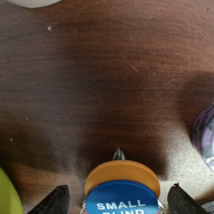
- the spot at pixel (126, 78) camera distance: 8.9cm
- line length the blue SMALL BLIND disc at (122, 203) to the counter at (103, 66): 8.2cm
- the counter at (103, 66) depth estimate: 8.9cm
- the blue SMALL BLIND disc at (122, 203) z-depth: 8.3cm
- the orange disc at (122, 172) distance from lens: 8.4cm
